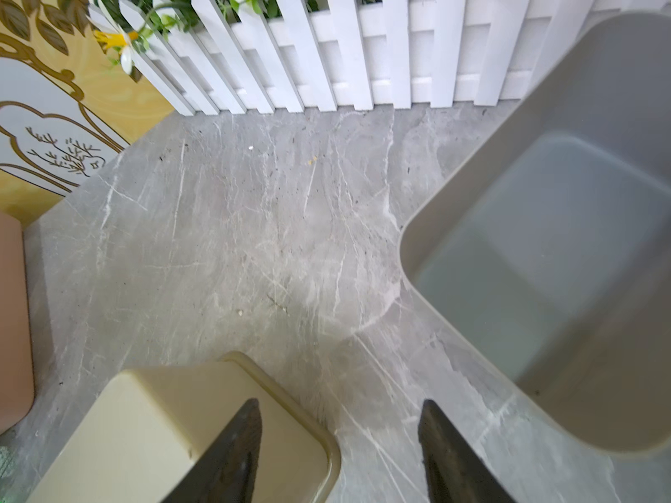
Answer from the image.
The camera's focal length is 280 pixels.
In the approach direction, what's the distance between the fingertips and the grey bin at (578, 260) (cm)? 11.5
How far apart are the fingertips and the tissue box at (168, 426) (cm)? 9.6
If I wanted my jaws lined up with the grey bin at (578, 260), how far would I slide sideways (cm)? 17.1 right
